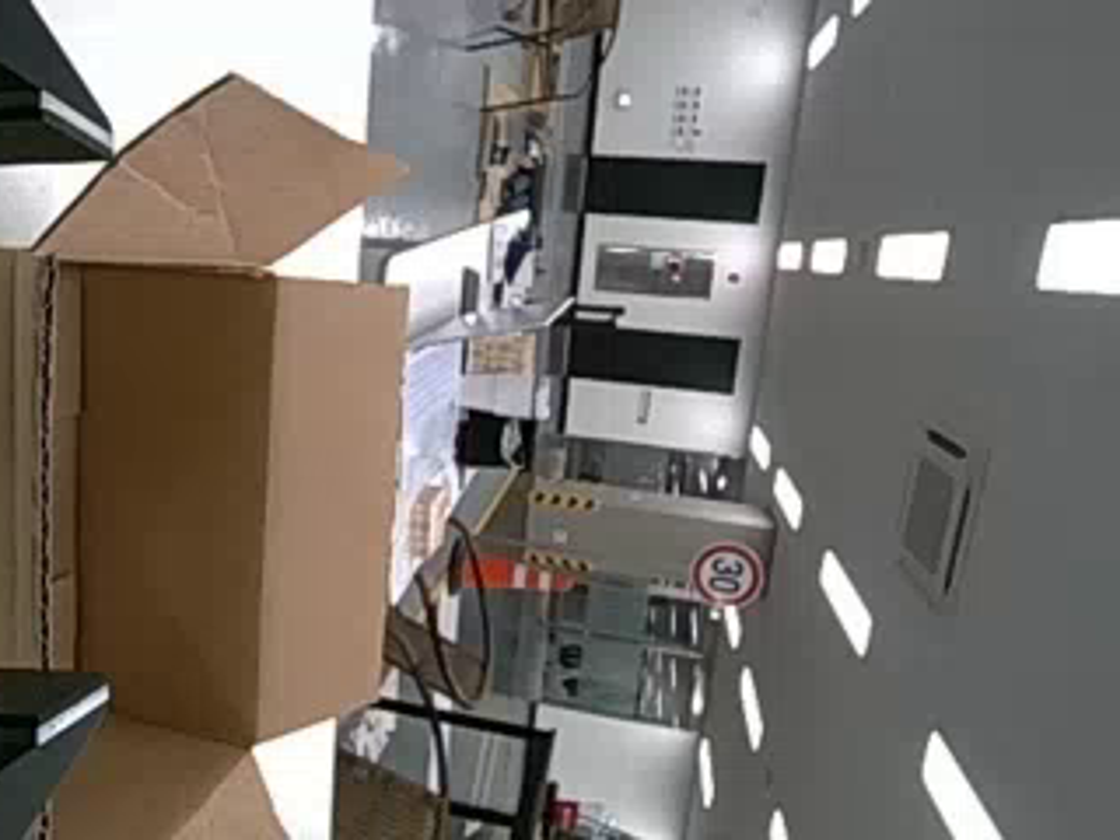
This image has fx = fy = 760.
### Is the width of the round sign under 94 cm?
Yep.

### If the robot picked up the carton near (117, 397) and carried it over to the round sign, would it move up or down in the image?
Down.

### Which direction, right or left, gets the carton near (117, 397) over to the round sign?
Right.

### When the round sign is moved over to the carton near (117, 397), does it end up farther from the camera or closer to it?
Closer.

